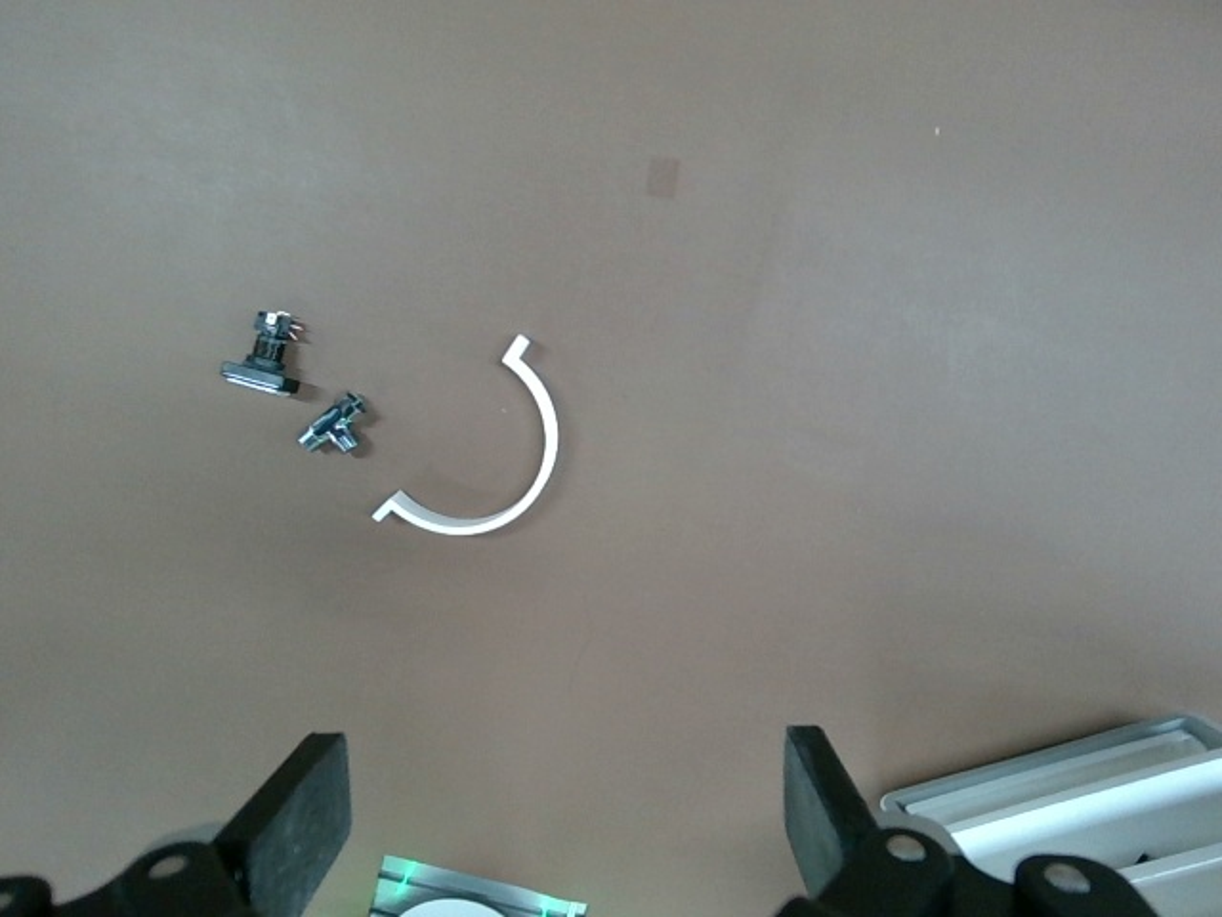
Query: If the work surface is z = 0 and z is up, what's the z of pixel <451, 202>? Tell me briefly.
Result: Its height is 0.0 cm.
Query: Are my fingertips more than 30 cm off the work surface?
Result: yep
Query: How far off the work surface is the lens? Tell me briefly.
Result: The camera is at 60.5 cm.
